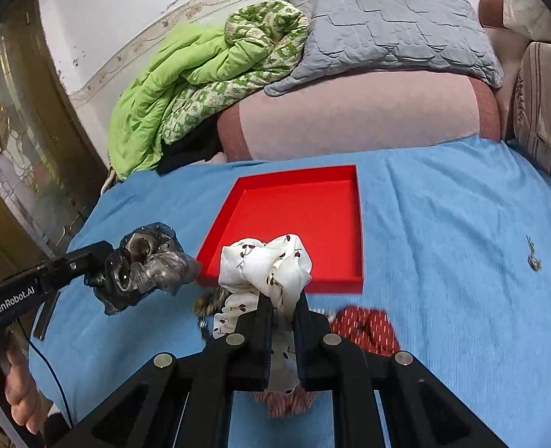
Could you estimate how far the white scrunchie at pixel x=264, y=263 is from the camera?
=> The camera is 11.1 cm from the white scrunchie at pixel x=264, y=263.
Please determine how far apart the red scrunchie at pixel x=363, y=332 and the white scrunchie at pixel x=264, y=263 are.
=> Around 14.4 cm, point to point.
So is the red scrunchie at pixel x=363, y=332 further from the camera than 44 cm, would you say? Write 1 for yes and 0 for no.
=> 0
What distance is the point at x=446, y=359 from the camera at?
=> 16.0 cm from the camera.
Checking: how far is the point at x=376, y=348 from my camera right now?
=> 17.9 cm or so.
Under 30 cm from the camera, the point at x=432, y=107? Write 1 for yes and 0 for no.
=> 0
